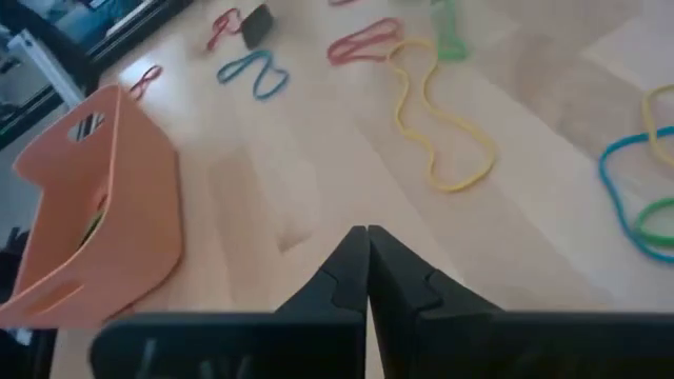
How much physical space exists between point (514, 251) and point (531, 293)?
2.2 centimetres

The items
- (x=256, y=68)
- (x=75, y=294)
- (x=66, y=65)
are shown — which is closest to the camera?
(x=75, y=294)

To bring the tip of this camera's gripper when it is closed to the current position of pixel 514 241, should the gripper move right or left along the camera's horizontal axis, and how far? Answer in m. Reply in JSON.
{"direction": "right", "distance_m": 0.083}

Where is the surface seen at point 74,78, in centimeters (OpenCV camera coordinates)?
(-43.6, -18.7, 56.9)

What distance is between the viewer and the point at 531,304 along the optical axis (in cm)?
16.1

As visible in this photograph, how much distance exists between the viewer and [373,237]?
0.098 m

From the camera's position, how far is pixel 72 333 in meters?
0.298

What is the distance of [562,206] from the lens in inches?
6.95

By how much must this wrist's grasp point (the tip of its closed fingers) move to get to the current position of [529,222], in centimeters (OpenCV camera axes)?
(9.1, -0.2, 7.1)

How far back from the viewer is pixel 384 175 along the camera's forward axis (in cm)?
23.5

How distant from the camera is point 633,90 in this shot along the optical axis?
190mm

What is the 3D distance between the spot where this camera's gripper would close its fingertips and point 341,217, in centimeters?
12.4

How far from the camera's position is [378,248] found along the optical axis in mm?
90

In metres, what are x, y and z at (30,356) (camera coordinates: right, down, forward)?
(-0.270, 0.147, 0.303)

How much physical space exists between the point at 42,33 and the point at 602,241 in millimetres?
748

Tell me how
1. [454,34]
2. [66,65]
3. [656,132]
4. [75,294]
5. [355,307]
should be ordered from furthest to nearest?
1. [66,65]
2. [454,34]
3. [75,294]
4. [656,132]
5. [355,307]

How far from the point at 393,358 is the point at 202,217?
0.824ft

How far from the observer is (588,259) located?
161mm

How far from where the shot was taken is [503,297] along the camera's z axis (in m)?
0.168

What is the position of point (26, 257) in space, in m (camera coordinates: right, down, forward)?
(-0.264, 0.057, 0.292)

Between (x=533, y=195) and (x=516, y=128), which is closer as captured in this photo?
(x=533, y=195)

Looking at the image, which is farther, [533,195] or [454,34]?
[454,34]

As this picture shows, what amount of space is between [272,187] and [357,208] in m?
0.081

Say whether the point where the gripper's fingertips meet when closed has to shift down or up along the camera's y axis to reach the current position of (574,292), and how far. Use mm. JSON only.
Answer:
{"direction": "down", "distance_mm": 28}

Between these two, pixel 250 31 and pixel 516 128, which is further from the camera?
pixel 250 31

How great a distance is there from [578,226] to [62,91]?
688 mm

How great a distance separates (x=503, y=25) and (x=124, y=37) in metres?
0.611
